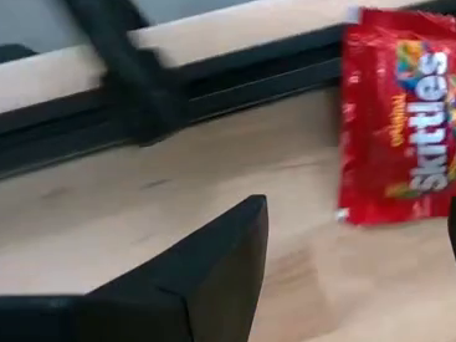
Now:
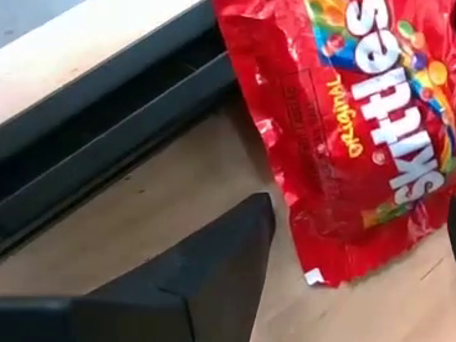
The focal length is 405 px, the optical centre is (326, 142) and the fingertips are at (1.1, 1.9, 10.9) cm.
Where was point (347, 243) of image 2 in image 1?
[371, 200]
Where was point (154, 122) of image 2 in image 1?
[282, 85]
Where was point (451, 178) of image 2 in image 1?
[452, 185]
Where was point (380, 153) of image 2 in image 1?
[411, 149]
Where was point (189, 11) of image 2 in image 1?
[329, 28]
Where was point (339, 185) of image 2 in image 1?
[379, 161]
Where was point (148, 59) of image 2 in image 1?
[297, 47]
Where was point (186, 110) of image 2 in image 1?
[303, 84]
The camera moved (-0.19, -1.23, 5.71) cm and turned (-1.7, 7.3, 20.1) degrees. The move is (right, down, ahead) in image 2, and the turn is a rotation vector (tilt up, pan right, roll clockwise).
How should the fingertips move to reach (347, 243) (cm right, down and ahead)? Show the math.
Match in image 1: (371, 200)
Lens distortion: small
Without the rotation = (371, 200) rotated by (1.7, -7.3, -20.1) degrees = (335, 178)
Disparity in y = 178 − 243 = -65 px
Pixels from centre = 178 − 142 = 36 px
Depth = (focal length × move down − pixels from centre × move ahead) ÷ disparity = (405 × (-1.23) − 36 × 5.71) ÷ (-65) = (-498.15 − 205.56) ÷ (-65) = -703.71 ÷ (-65) = 10.8 cm
Right of the camera = (x − centre x) × depth ÷ focal length = (347 − 326) × 10.8 ÷ 405 = 0.6 cm
Down from the camera = (y − centre y) × depth ÷ focal length = (243 − 142) × 10.8 ÷ 405 = 2.7 cm
From the fingertips = (right, down, depth) − fingertips = (0.6, 2.7, 10.8) − (1.1, 1.9, 10.9) = (-0.5, 0.8, -0.1) cm
Between the fingers? yes
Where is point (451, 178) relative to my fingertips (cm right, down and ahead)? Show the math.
Match in image 1: (452, 185)
Lens distortion: small
Without the rotation = (452, 185) rotated by (1.7, -7.3, -20.1) degrees = (403, 136)
Disparity in x = 403 − 451 = -48 px
Pixels from centre = 403 − 326 = 77 px
Depth = (focal length × move right − pixels from centre × move ahead) ÷ disparity = (405 × (-0.19) − 77 × 5.71) ÷ (-48) = (-76.95 − 439.67) ÷ (-48) = -516.62 ÷ (-48) = 10.8 cm
Right of the camera = (x − centre x) × depth ÷ focal length = (451 − 326) × 10.8 ÷ 405 = 3.3 cm
Down from the camera = (y − centre y) × depth ÷ focal length = (178 − 142) × 10.8 ÷ 405 = 1.0 cm
From the fingertips = (right, down, depth) − fingertips = (3.3, 1.0, 10.8) − (1.1, 1.9, 10.9) = (2.2, -0.9, -0.1) cm
Between the fingers? maybe
